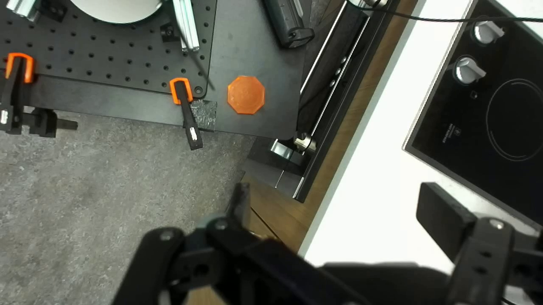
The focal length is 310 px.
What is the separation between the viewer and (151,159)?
3.981 feet

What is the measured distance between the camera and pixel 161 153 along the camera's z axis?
1222 millimetres

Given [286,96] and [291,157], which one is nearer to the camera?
[286,96]

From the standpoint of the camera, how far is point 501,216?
21.07 inches

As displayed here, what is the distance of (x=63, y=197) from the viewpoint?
1.15 meters

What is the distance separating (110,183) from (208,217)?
0.39m

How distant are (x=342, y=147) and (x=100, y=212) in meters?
1.02

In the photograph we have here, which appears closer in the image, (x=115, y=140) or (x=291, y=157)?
(x=291, y=157)

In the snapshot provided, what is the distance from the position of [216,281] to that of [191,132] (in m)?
0.37

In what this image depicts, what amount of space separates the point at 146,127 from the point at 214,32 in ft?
2.68

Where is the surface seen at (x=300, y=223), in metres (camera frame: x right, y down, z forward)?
(0.049, 0.125, 0.554)

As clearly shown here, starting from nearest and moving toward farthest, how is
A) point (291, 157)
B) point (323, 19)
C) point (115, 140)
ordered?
point (291, 157), point (323, 19), point (115, 140)

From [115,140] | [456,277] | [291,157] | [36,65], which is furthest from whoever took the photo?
[115,140]

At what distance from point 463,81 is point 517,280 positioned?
1.571 feet

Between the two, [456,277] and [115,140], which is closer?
[456,277]

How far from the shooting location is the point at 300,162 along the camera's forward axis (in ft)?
2.11

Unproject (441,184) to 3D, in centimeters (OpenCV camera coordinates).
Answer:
(27.4, 5.1, 50.5)

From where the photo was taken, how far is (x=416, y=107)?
493mm

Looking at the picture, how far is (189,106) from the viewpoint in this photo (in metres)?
0.47

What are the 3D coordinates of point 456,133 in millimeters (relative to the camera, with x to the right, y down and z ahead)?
(299, -32, 507)

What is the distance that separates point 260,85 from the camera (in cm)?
51.2

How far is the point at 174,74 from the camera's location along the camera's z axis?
1.545ft

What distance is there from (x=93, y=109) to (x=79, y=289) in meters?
1.04
